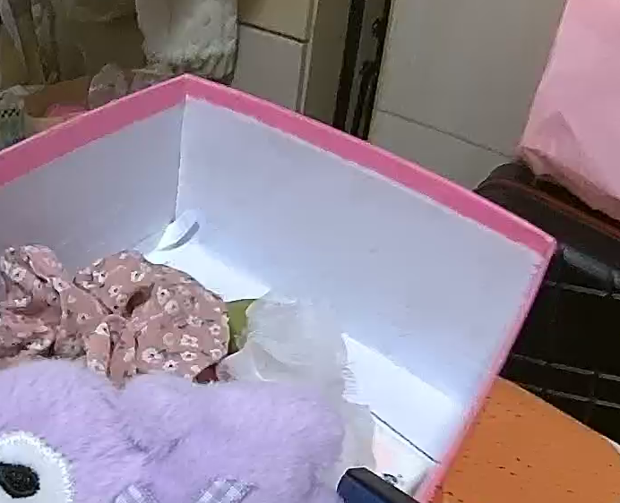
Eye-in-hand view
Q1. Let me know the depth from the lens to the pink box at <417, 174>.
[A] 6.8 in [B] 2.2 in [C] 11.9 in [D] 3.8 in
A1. C

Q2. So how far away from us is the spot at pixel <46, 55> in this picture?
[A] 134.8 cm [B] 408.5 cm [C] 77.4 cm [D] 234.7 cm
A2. A

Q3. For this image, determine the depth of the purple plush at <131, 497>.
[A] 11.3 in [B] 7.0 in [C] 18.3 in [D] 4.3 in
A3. D

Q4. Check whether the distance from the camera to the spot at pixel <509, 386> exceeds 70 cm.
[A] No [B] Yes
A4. A

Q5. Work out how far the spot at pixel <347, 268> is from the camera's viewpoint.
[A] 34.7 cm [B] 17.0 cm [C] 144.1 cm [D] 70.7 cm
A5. A

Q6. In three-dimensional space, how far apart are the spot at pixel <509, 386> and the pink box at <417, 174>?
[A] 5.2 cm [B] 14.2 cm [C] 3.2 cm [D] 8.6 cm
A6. B

